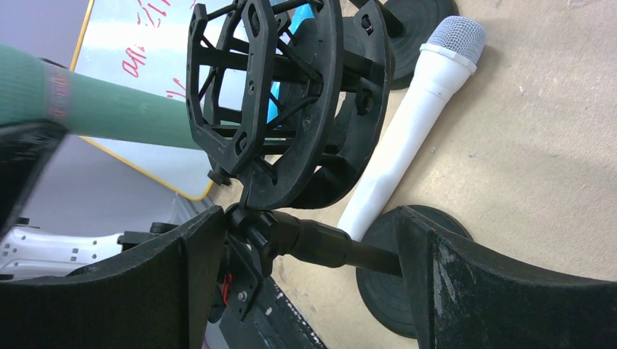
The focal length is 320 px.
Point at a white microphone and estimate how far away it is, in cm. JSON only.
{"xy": [450, 52], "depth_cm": 24.6}
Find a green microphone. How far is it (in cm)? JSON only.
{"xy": [37, 96], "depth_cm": 14.8}
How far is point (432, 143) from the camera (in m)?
0.29
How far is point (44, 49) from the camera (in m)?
0.50
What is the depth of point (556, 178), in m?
0.22
